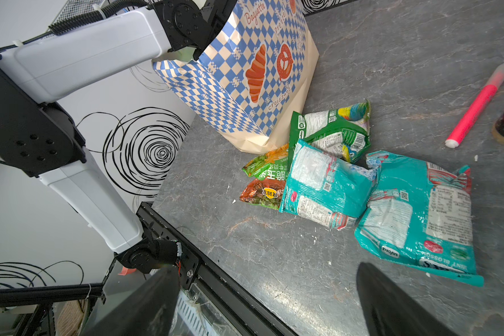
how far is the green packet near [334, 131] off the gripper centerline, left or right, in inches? 4.8 inches right.
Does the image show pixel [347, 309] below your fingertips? Yes.
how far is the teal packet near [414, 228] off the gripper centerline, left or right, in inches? 7.6 inches right.
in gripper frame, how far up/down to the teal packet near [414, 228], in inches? 3.7 inches down.
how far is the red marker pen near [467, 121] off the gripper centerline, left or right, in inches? 11.4 inches right.
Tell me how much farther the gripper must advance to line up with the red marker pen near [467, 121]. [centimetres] 20.5 centimetres.
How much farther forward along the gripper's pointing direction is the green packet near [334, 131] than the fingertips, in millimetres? 259 millimetres.
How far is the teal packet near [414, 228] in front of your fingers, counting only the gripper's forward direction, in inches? 4.8 inches.
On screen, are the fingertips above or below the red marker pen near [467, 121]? Below.
